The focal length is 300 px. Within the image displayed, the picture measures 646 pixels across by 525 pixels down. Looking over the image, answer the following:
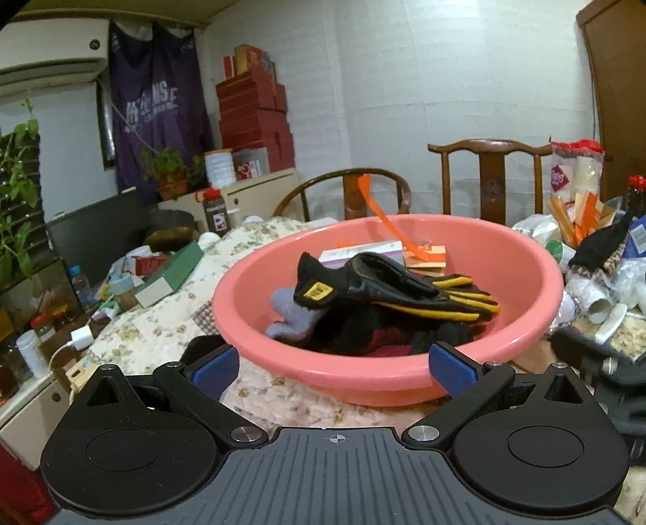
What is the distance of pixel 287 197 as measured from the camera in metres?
1.494

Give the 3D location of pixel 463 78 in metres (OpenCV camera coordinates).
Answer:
(0.637, -0.964, 1.181)

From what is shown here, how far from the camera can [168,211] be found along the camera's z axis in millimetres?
1076

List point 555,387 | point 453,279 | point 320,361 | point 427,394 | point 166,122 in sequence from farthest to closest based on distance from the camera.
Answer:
point 166,122
point 453,279
point 427,394
point 320,361
point 555,387

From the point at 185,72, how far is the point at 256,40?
48.6 centimetres

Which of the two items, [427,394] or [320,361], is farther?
[427,394]

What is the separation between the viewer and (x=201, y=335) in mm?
399

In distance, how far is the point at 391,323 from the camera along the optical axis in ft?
0.901

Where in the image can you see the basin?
(524, 259)

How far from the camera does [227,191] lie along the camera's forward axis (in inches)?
45.75

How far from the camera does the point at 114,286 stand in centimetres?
45.9

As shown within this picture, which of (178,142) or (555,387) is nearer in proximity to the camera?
(555,387)

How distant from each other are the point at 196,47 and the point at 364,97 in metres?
1.223

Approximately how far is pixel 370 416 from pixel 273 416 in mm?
98

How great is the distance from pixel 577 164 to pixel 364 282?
639 mm

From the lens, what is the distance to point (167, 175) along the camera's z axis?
1170 millimetres

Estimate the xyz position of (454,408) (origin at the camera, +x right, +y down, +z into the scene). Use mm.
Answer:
(31, 36, 69)

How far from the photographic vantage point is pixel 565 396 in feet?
0.232
